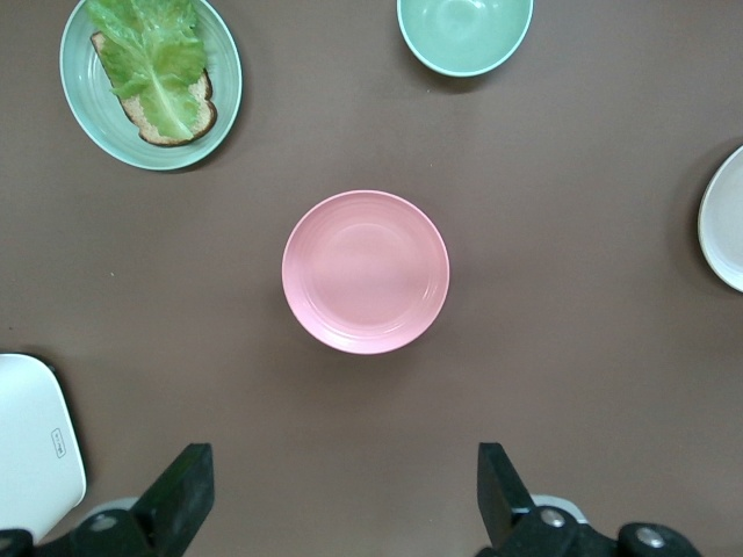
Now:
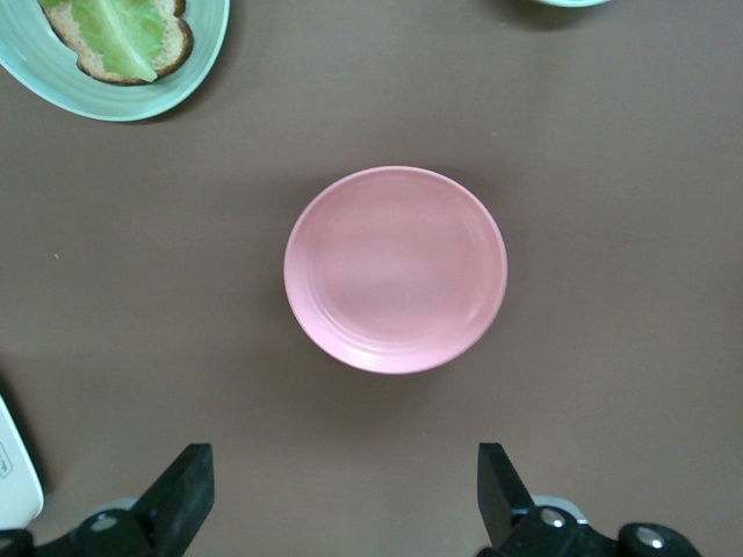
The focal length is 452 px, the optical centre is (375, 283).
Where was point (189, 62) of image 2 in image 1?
[214, 128]
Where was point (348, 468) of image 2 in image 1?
[340, 449]
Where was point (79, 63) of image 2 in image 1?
[140, 133]
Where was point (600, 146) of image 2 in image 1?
[510, 170]
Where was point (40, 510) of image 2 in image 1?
[81, 497]
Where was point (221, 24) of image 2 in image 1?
[235, 103]
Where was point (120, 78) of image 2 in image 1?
[167, 141]
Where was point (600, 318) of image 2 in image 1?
[533, 303]
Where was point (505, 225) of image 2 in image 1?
[447, 233]
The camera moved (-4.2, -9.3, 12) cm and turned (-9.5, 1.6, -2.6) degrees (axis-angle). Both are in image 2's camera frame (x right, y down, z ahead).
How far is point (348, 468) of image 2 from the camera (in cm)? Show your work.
Match in image 1: (340, 449)
Lens distortion: small
Without the rotation = (340, 449) rotated by (9.5, -1.6, 2.6) degrees = (324, 367)
Shift in y = 367 - 468 = -101 px
Pixels from centre = 367 - 283 = 84 px
Depth = (focal length * move down - pixels from centre * move ahead) / shift = (452 * (-9.3) - 84 * 12) / (-101) = (-4203.6 - 1008) / (-101) = -5211.6 / (-101) = 51.6 cm
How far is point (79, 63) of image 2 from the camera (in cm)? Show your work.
Match in image 1: (140, 133)
Lens distortion: small
Without the rotation = (140, 133) rotated by (9.5, -1.6, 2.6) degrees = (114, 29)
Shift in x = 114 - 79 = 35 px
Pixels from centre = 114 - 375 = -261 px
Depth = (focal length * move right - pixels from centre * move ahead) / shift = (452 * (-4.2) - (-261) * 12) / 35 = (-1898.4 - (-3132)) / 35 = 1233.6 / 35 = 35.2 cm
